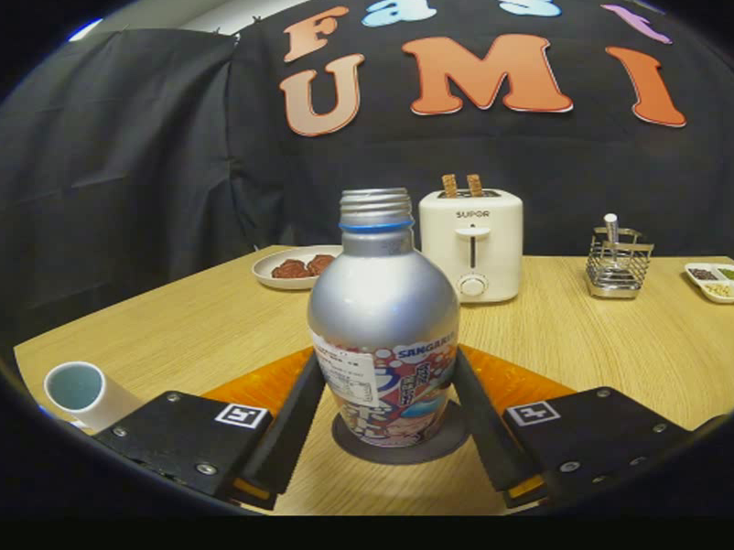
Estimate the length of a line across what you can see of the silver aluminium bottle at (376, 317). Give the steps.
Real size: about 5.9 cm
Opposite edges: (307, 317), (458, 317)
Apparent size = 458 - 307 = 151 px
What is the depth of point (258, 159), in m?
0.821
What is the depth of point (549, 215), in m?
0.564
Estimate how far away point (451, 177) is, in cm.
43.5
